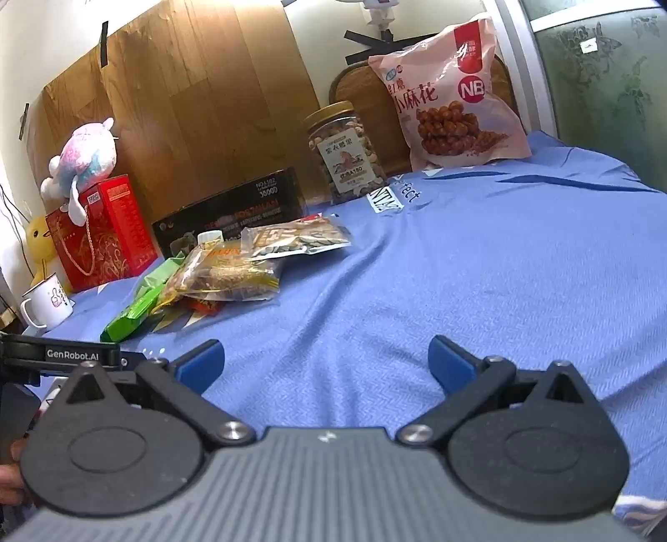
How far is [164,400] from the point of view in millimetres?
64

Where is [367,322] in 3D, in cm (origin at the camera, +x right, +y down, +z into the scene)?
(2.6, 3.3, 17.9)

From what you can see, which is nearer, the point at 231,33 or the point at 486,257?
the point at 486,257

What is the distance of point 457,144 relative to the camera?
1.323 feet

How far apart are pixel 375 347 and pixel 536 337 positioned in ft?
0.28

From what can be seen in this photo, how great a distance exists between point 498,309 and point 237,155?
1.728ft

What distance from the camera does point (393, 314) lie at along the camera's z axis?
0.18 m

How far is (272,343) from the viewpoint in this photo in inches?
7.47

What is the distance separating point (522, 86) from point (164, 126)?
0.72 metres

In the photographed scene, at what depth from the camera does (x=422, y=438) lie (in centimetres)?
5.3

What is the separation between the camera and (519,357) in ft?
0.38

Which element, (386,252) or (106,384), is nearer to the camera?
(106,384)

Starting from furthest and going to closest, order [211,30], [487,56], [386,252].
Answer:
[211,30], [487,56], [386,252]

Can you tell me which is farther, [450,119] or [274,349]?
[450,119]

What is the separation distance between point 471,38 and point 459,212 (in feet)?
0.98

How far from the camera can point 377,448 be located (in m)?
0.05

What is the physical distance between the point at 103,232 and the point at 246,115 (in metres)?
0.35

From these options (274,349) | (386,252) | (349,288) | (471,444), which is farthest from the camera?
(386,252)

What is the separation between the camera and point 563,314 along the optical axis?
0.410 ft

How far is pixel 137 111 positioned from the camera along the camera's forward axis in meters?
0.49

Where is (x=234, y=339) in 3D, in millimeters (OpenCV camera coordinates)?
(-64, 52, 208)

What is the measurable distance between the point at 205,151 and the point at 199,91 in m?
0.12

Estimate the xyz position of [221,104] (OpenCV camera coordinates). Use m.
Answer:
(-0.191, -0.301, 0.497)
